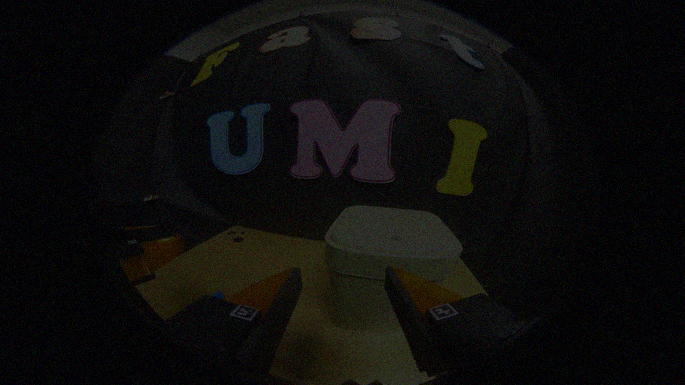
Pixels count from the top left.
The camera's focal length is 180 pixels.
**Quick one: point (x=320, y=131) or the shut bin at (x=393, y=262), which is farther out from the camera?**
point (x=320, y=131)

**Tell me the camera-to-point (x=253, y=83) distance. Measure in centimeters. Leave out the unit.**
43.9

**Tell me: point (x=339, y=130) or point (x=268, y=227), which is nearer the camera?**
point (x=339, y=130)

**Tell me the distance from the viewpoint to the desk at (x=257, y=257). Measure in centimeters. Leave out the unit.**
58.4

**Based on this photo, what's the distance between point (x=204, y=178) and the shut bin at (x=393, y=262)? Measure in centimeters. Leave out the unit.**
89.2

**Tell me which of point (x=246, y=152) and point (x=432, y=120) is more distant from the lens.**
point (x=246, y=152)

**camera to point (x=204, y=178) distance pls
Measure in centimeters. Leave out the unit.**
63.6

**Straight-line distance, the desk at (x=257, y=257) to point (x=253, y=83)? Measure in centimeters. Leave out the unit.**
77.5

